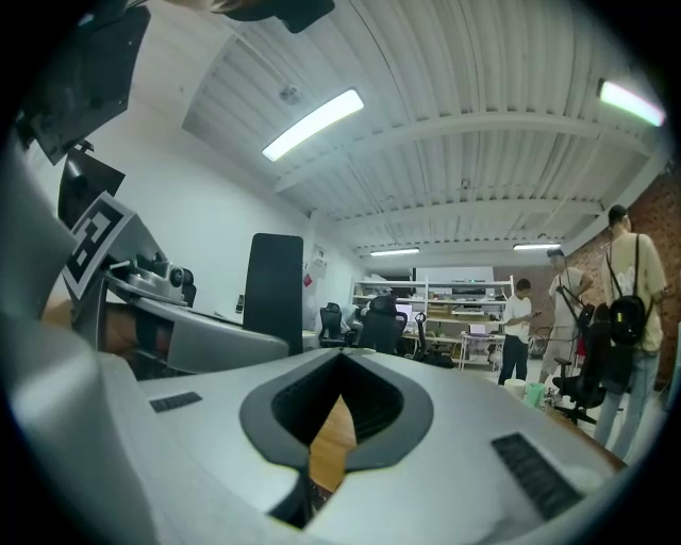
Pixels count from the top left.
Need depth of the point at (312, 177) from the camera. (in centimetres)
227.1 centimetres.
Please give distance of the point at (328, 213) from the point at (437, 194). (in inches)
81.5 inches.
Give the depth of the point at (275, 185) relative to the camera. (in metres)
2.369 metres.
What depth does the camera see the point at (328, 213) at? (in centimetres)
322.1 centimetres.
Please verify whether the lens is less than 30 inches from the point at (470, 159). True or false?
False.
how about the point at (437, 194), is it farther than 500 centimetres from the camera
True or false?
False.
